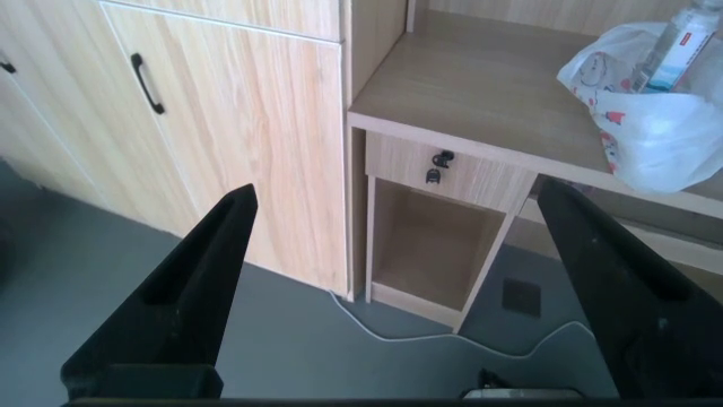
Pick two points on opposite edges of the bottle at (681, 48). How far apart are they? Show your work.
Actual size ≈ 5.0 cm
Opposite edges: (662, 35), (694, 58)
Size in pixels = √((694 − 662)² + (58 − 35)²) = 39 px
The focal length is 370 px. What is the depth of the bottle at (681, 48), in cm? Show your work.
Depth = focal length × actual size ÷ size in pixels = 370 × 5.0 ÷ 39 = 47.4 cm
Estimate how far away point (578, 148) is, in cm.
52.0
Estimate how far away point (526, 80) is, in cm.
62.9
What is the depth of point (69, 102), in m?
0.788
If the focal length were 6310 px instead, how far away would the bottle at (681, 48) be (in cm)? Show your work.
Depth = focal length × actual size ÷ size in pixels = 6310 × 5.0 ÷ 39 = 809.0 cm
